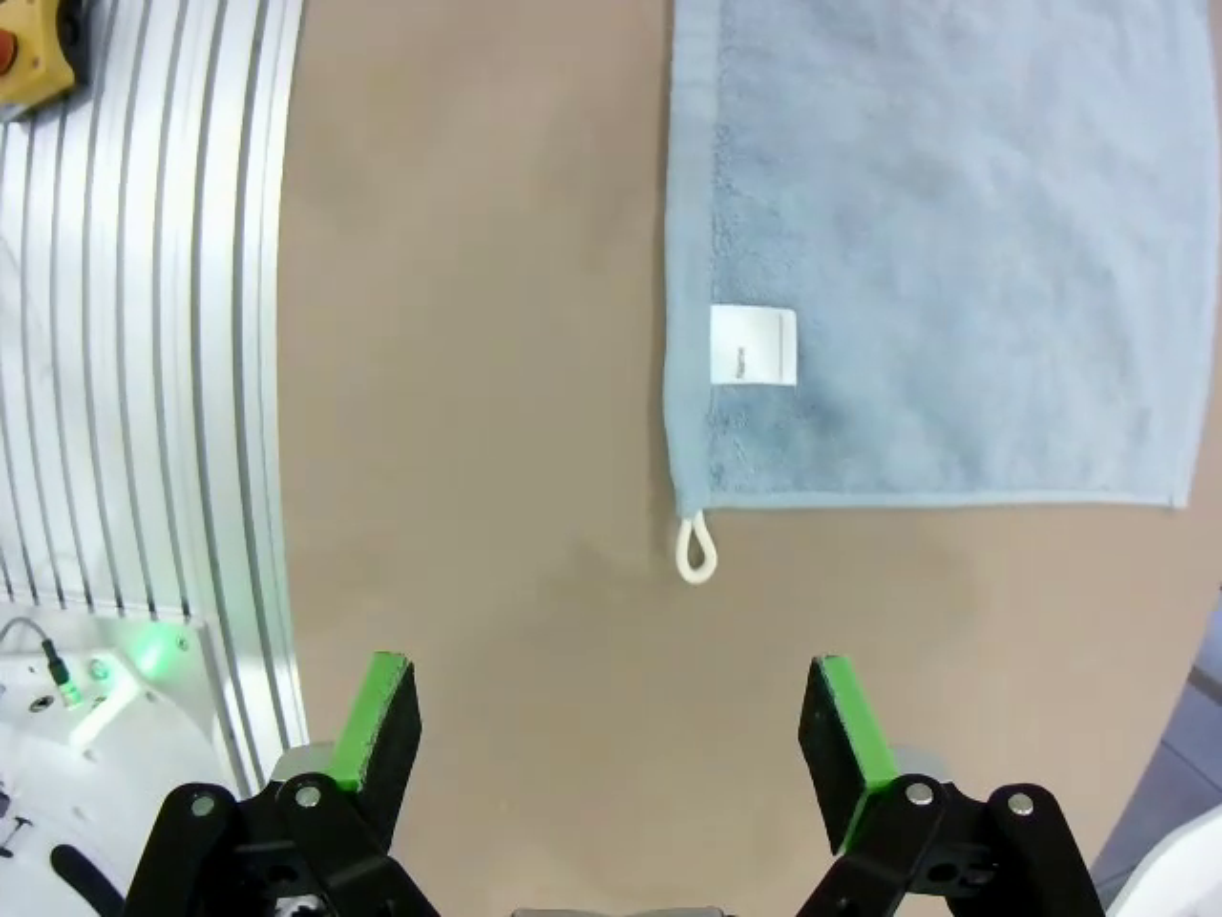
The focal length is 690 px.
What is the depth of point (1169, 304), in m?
0.290
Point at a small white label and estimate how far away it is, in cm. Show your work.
Location: (755, 346)
Opposite edges: (754, 306), (754, 383)
Size in pixels = 383 − 306 = 77 px
True size ≈ 3.1 cm
Distance = focal length × true size ÷ size in pixels = 690 × 3.1 ÷ 77 = 27.8 cm
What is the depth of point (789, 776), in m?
0.335
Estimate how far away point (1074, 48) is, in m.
0.245
